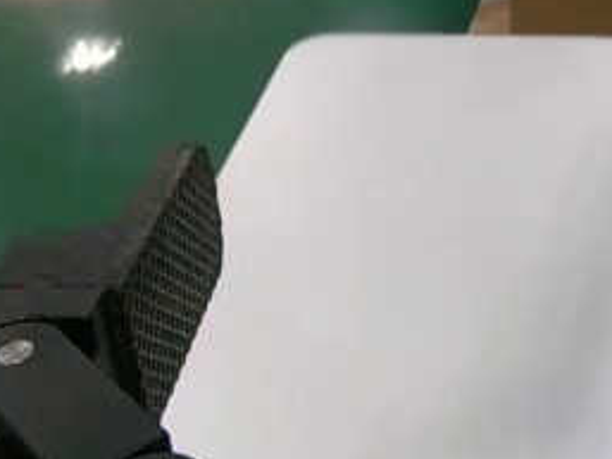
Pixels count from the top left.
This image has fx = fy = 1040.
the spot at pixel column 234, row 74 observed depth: 202 cm
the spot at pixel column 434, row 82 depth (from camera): 56 cm
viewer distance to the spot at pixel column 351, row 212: 49 cm
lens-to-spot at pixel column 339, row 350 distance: 43 cm
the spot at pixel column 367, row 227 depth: 48 cm
